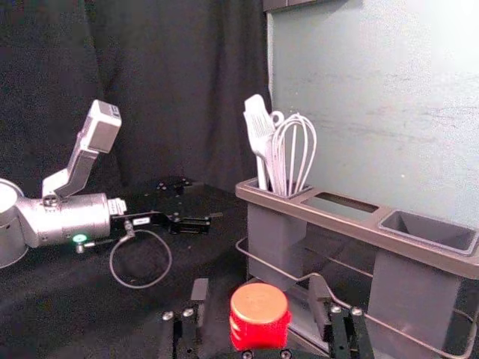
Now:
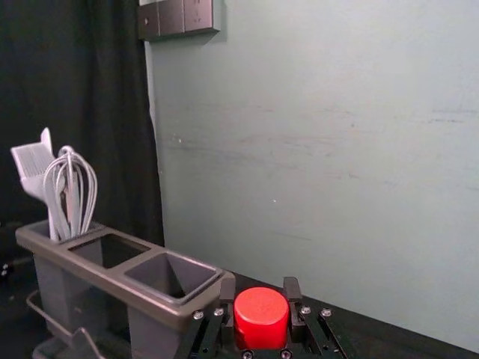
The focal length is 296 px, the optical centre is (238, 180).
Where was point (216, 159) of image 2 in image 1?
[338, 132]
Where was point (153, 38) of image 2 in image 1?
[278, 9]
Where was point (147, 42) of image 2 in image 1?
[269, 14]
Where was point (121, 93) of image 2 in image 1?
[244, 67]
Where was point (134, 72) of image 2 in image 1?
[256, 46]
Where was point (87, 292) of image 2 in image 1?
[296, 244]
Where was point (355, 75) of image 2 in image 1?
out of view
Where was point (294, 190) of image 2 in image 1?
[430, 165]
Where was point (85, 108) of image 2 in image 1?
[213, 83]
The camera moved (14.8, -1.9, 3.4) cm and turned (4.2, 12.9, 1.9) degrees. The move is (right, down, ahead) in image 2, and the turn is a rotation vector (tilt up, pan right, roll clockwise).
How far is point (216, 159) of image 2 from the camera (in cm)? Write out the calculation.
Same point in image 1: (338, 132)
Lens distortion: small
With the camera's turn undone = (338, 132) rotated by (-4.2, -12.9, -1.9) degrees = (266, 154)
Parallax in x = 266 − 216 = 50 px
Pixels from centre = 266 − 238 = 28 px
Depth = (focal length × move right − pixels from centre × move ahead) ÷ parallax = (296 × 14.8 − 28 × 3.4) ÷ 50 = (4380.8 − 95.2) ÷ 50 = 4285.6 ÷ 50 = 85.7 cm
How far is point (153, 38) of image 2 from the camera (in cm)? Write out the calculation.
Same point in image 1: (278, 9)
Lens distortion: small
With the camera's turn undone = (278, 9) rotated by (-4.2, -12.9, -1.9) degrees = (206, 37)
Parallax in x = 206 − 153 = 53 px
Pixels from centre = 206 − 238 = -32 px
Depth = (focal length × move right − pixels from centre × move ahead) ÷ parallax = (296 × 14.8 − (-32) × 3.4) ÷ 53 = (4380.8 − (-108.8)) ÷ 53 = 4489.6 ÷ 53 = 84.7 cm
